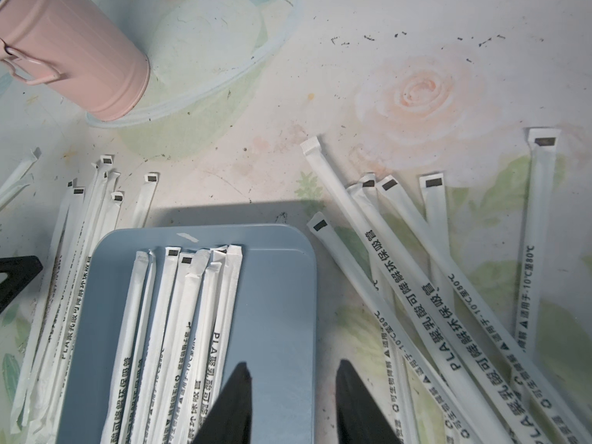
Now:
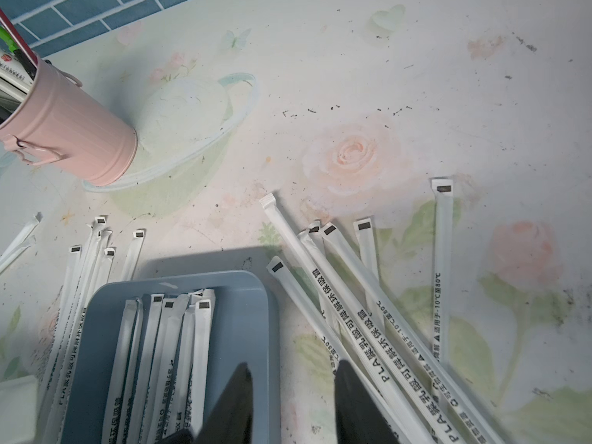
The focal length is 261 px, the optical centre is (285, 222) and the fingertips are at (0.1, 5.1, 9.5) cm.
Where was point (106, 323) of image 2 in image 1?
[113, 275]
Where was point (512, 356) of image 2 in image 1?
out of view
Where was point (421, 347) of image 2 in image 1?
[505, 333]
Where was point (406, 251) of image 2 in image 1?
[487, 217]
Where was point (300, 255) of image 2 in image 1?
[350, 213]
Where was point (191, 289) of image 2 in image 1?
[213, 244]
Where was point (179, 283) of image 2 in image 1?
[200, 235]
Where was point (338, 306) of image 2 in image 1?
[398, 276]
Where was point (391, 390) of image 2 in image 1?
[462, 381]
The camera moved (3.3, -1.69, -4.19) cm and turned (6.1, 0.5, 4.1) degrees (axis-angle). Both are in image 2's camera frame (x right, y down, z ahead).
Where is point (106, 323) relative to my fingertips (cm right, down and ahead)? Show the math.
Same point in image 1: (113, 275)
Lens distortion: small
Without the rotation = (113, 275) rotated by (-6.1, -0.5, -4.1) degrees = (110, 318)
Parallax in y = 318 − 323 = -5 px, too small to triangulate
Depth by eye ≈ 26.7 cm
Right of the camera ≈ -18.4 cm
Down from the camera ≈ 9.6 cm
Offset = (right, down, depth) − fingertips = (-18.4, 9.6, 26.7) − (0.1, 5.1, 9.5) = (-18.5, 4.5, 17.2) cm
Would closing now pinch that exact spot? no
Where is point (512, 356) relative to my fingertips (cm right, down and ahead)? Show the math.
Same point in image 1: out of view, so can't triangulate
Depth by eye ≈ 17.8 cm
Right of the camera ≈ 15.5 cm
Down from the camera ≈ 8.5 cm
Offset = (right, down, depth) − fingertips = (15.5, 8.5, 17.8) − (0.1, 5.1, 9.5) = (15.4, 3.4, 8.3) cm
Would closing now pinch that exact spot? no
